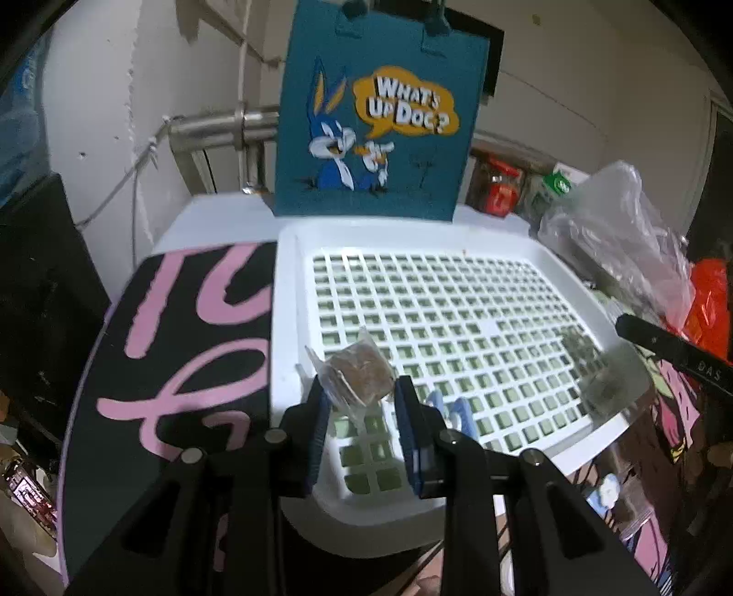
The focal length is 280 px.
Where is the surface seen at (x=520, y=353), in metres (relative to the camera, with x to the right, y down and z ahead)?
(0.123, 0.034, 0.194)

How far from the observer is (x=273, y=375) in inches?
5.10

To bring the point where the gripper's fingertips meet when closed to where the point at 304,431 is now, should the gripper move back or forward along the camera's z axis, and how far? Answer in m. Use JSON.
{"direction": "back", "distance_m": 0.046}

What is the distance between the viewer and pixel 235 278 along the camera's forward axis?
230 millimetres

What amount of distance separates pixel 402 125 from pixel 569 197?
31.5cm

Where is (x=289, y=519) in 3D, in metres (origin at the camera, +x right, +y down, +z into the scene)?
(-0.028, 0.079, 0.082)

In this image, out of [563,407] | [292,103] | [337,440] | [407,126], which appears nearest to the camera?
[337,440]

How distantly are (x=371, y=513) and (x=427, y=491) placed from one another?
0.186 ft

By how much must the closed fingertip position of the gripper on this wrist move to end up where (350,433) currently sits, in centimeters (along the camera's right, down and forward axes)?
(-0.7, 3.0, 0.6)

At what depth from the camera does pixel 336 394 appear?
0.11 meters

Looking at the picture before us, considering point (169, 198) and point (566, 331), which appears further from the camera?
point (169, 198)

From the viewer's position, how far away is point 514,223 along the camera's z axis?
18.16 inches

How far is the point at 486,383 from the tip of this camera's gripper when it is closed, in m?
0.09

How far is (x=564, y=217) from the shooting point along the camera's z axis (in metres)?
0.36

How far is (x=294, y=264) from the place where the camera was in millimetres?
199

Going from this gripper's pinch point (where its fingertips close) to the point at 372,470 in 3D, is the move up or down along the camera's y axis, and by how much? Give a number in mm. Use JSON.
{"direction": "down", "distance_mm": 45}

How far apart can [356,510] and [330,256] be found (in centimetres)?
20.8

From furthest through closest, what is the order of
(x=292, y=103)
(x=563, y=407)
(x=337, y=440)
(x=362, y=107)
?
(x=362, y=107)
(x=292, y=103)
(x=563, y=407)
(x=337, y=440)

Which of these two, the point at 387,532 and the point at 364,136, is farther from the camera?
the point at 364,136

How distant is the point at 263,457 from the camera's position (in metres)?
0.07

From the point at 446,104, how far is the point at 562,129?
200.4 centimetres

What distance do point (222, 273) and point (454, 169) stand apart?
12.99 inches

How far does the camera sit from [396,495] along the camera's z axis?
114 millimetres

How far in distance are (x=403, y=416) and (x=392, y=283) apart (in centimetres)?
15.2

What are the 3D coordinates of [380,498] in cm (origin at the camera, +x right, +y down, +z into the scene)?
(0.8, 9.0, 11.3)

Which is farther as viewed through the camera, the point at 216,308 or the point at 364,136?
the point at 364,136

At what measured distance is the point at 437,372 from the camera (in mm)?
173
